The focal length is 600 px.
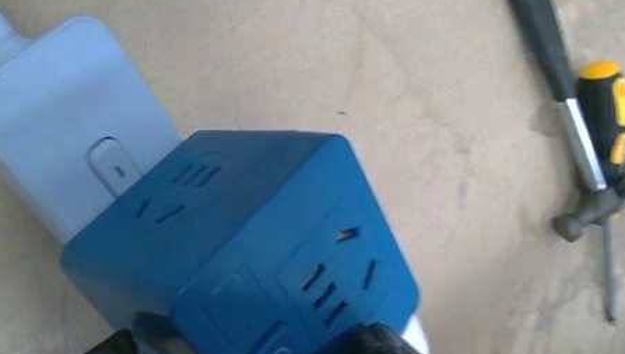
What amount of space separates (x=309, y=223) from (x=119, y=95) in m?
0.07

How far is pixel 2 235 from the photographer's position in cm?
17.2

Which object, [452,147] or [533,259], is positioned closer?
[452,147]

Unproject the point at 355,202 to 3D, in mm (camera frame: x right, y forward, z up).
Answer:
(10, 142, -6)

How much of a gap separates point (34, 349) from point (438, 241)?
0.20 meters

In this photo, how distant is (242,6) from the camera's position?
0.717 feet

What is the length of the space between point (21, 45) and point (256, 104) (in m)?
0.09

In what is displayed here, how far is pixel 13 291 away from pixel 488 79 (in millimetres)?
244

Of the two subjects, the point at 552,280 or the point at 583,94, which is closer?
the point at 583,94

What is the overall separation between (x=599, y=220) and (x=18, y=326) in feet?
1.07

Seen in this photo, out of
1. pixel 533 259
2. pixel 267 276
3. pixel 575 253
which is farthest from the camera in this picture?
pixel 575 253

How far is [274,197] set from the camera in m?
0.13

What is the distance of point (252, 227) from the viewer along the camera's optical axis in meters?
0.12

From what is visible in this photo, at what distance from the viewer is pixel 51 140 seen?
0.15m

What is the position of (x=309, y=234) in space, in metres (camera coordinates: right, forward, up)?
(-0.001, 0.132, -0.013)

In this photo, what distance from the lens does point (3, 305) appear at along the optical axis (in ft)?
0.57

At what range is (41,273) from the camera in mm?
180

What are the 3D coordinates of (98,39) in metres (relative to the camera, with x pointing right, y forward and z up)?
(-0.056, 0.158, 0.035)

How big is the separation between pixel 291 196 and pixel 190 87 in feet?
0.31

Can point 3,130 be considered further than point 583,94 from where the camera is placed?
No

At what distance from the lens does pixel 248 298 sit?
0.398 feet

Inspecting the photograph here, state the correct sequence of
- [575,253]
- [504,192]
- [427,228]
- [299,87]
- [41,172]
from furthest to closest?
[575,253] → [504,192] → [427,228] → [299,87] → [41,172]

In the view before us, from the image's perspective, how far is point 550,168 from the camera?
36.4 centimetres
